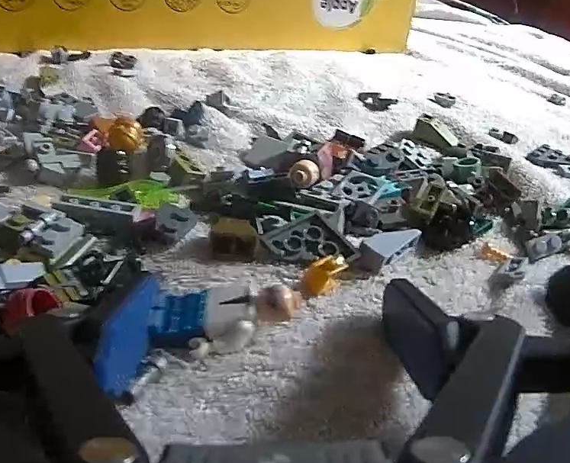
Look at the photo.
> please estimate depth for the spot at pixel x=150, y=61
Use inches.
13.9 in
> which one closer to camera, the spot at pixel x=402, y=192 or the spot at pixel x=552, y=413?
the spot at pixel x=552, y=413
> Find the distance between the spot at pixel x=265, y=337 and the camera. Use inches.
6.1 in
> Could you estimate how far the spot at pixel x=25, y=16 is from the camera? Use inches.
13.4 in
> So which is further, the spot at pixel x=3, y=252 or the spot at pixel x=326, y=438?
the spot at pixel x=3, y=252
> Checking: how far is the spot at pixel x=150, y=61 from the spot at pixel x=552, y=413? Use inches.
12.3 in
